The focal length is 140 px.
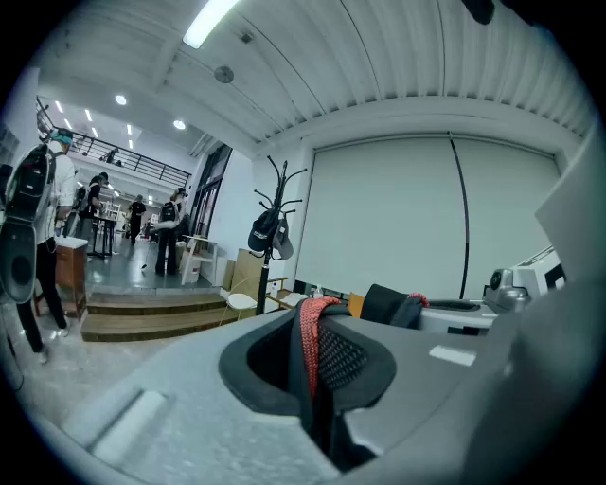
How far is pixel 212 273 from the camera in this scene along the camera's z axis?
6.930ft

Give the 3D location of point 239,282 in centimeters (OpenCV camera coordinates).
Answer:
(-93.2, 62.7, 194.7)

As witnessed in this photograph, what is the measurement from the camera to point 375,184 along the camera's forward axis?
136.5 centimetres

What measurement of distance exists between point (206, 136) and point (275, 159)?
4730mm

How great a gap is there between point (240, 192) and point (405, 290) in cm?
282.2

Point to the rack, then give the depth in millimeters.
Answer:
[270,246], 900 millimeters

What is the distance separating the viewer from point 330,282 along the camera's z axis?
4.808ft

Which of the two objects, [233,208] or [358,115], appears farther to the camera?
[233,208]

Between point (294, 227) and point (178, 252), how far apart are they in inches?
94.19

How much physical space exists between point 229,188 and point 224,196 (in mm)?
204

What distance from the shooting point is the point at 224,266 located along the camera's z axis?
2207 mm

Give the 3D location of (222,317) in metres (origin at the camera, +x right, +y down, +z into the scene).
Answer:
(-1.021, 0.987, 1.538)

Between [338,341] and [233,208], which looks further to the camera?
[233,208]

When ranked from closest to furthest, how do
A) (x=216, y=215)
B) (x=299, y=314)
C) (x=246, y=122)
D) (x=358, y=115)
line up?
1. (x=299, y=314)
2. (x=358, y=115)
3. (x=246, y=122)
4. (x=216, y=215)

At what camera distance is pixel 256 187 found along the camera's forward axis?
219.9 centimetres

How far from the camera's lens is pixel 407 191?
1.165 m

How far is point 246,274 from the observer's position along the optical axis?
1.906m

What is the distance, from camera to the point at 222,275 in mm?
2161
